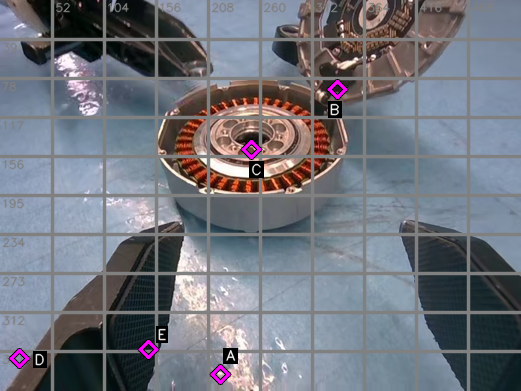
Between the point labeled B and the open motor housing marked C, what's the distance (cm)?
5.6 cm

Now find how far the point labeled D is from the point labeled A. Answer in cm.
7.6 cm

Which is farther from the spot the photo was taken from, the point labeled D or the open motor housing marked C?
the open motor housing marked C

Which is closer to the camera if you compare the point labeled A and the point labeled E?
the point labeled E

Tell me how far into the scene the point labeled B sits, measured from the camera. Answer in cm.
16.8 cm

